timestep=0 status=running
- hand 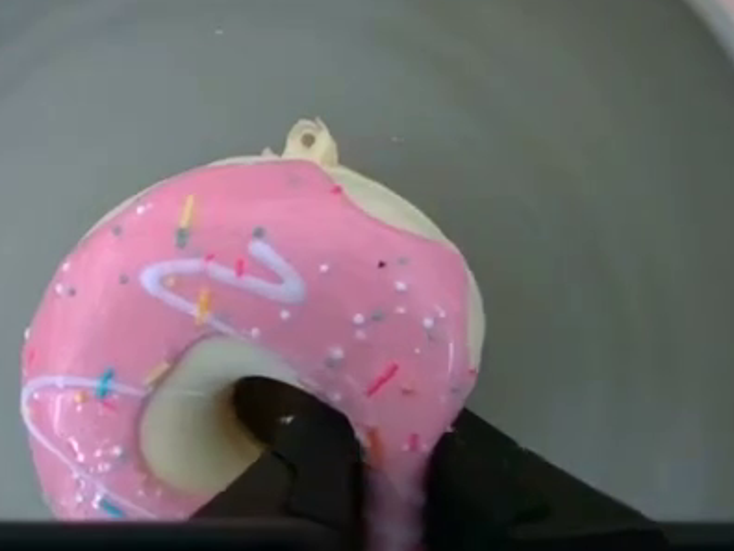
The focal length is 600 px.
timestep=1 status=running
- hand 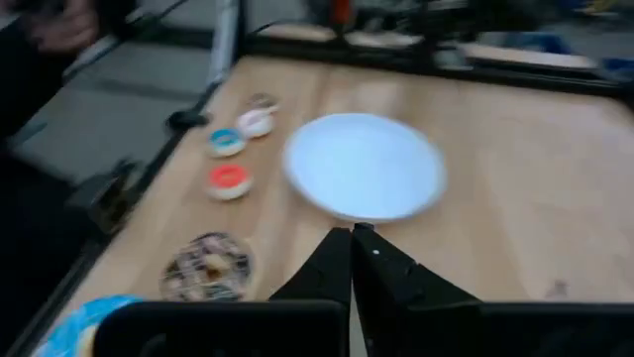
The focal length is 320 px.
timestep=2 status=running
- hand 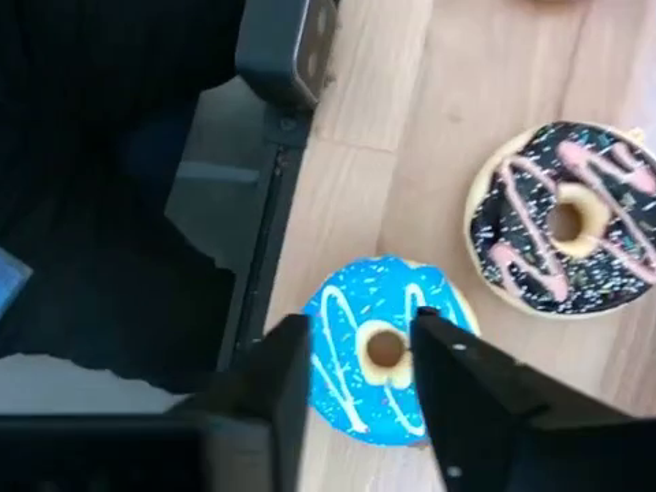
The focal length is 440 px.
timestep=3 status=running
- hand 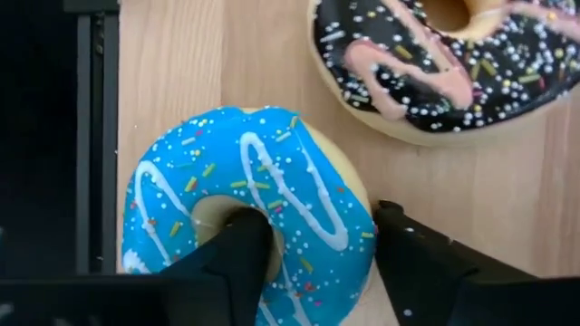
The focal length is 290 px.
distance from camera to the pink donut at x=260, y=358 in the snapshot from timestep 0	8.4 cm
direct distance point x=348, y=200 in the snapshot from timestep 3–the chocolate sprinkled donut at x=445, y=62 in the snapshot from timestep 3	4.4 cm
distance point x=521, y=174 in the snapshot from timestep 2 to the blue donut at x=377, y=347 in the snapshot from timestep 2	9.4 cm
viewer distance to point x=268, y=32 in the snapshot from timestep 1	67.5 cm
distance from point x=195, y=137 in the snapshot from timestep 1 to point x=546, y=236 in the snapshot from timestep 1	45.2 cm
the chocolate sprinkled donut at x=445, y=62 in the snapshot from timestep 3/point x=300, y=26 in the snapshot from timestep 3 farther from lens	point x=300, y=26 in the snapshot from timestep 3
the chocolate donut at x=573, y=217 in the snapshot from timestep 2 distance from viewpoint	19.2 cm
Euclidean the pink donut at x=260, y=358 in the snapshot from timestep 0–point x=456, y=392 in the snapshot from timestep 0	2.7 cm
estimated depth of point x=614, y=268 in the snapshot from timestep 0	11.1 cm
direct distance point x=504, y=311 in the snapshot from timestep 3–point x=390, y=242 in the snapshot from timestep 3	4.0 cm
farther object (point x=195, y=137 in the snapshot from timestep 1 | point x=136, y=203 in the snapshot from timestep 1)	point x=195, y=137 in the snapshot from timestep 1
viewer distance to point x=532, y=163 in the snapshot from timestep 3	9.9 cm
